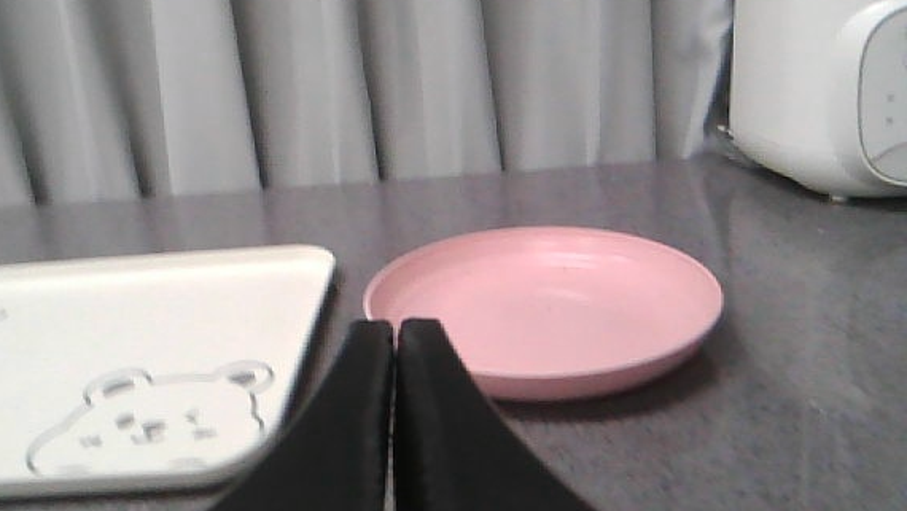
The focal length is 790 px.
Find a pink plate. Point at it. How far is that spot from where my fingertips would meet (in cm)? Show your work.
Where the fingertips would meet: at (397, 377), depth ≈ 12.0 cm
Pink plate: at (544, 303), depth ≈ 48.7 cm
Ahead = object depth - fingertip depth = 48.7 - 12.0 = 36.7 cm
Right of the fingertips ≈ 9.1 cm
Down from the fingertips ≈ 4.6 cm
Straight-line distance = sqrt(ahead^2 + right^2 + down^2) = sqrt(36.7^2 + 9.1^2 + 4.6^2) = 38.1 cm
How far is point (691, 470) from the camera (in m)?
0.332
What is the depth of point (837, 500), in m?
0.306
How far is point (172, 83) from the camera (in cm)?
81.3
